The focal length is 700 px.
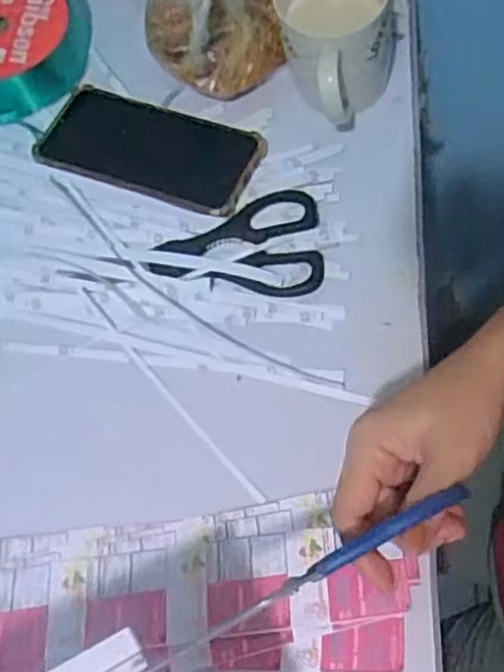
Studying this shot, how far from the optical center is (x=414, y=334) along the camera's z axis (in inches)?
19.19

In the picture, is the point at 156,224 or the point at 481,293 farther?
the point at 481,293

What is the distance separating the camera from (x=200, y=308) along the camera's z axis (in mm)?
527

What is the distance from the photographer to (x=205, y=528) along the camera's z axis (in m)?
0.461

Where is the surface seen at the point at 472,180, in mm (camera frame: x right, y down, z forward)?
(289, -201, 893)

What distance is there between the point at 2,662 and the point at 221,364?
8.85 inches

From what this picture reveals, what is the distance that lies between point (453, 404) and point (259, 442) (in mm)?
170

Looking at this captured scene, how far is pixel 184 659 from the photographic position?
0.428 metres

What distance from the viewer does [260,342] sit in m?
0.509

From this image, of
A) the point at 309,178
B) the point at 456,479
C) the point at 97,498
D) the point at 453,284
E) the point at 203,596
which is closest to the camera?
the point at 456,479

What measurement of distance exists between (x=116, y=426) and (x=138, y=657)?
0.742ft

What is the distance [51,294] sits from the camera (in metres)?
0.558

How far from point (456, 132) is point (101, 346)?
19.85 inches

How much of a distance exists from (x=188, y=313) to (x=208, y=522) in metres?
0.151

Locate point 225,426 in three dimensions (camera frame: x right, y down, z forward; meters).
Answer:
(-0.014, 0.064, 0.489)

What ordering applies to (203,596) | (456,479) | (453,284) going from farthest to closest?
(453,284)
(203,596)
(456,479)

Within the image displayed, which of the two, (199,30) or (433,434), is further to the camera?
(199,30)

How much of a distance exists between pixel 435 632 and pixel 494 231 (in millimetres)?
700

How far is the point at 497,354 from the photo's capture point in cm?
35.7

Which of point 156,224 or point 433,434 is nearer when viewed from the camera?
point 433,434

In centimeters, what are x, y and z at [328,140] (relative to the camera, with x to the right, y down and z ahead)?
(6.5, -15.2, 56.7)

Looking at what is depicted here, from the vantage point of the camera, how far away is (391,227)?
0.526 m

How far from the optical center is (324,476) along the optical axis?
1.507 ft
